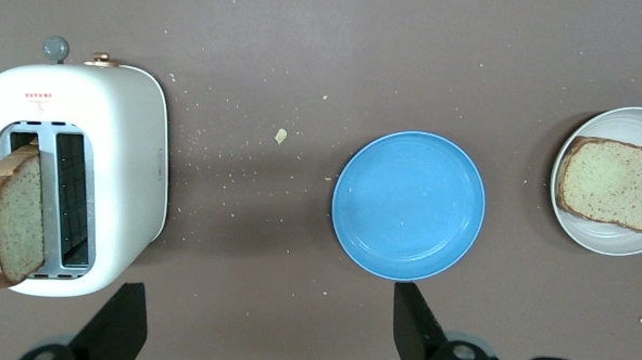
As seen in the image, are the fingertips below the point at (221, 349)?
no
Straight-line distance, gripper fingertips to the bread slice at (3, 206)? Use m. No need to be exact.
0.28 metres
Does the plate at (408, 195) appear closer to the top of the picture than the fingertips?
yes
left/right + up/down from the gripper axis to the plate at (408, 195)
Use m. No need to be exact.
0.16 metres right, then 0.06 metres down
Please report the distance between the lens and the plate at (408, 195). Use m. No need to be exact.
0.55 metres
